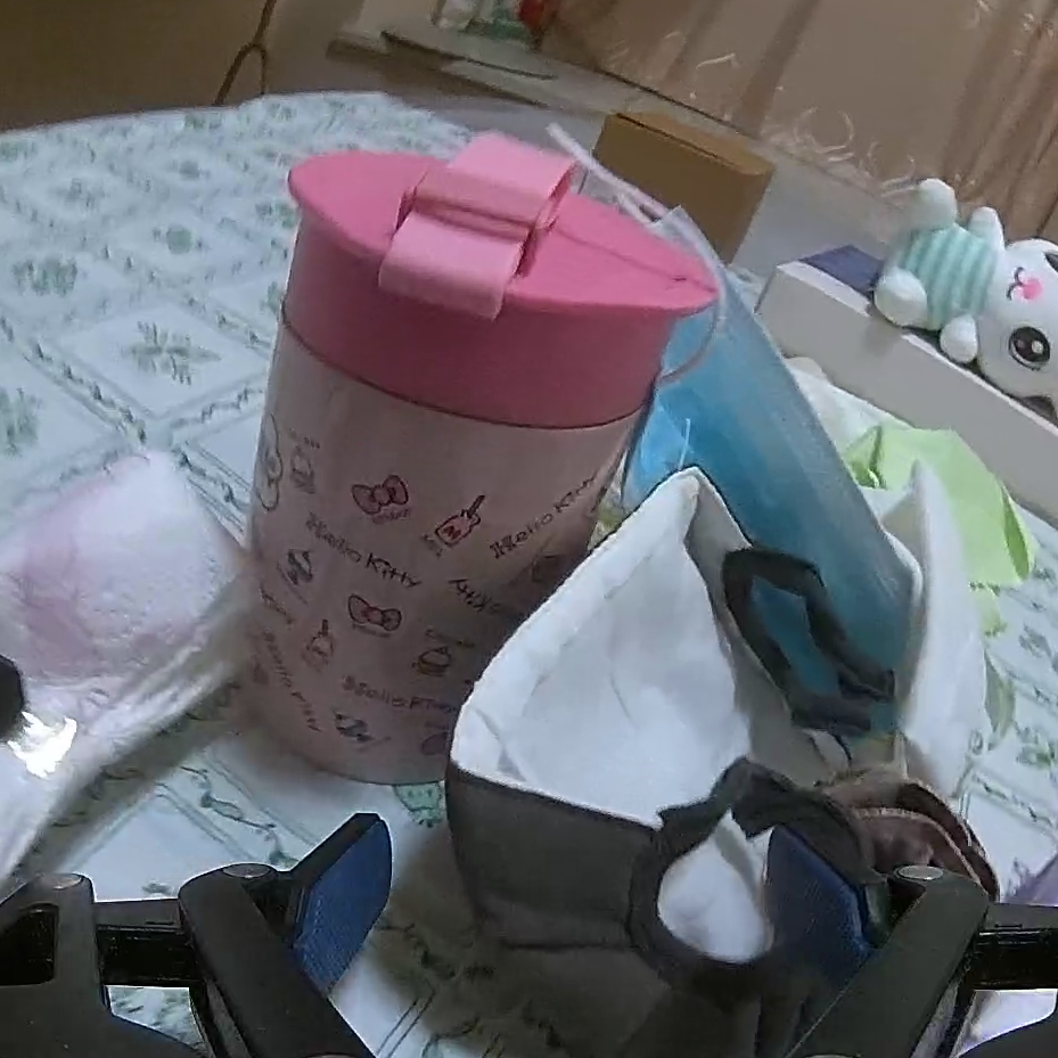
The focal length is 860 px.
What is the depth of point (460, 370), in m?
0.145
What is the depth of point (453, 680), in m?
0.197
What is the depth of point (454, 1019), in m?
0.172
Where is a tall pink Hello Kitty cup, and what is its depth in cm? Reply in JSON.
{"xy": [476, 320], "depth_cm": 13.7}
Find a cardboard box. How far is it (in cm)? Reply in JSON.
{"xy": [685, 165], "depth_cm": 57.1}
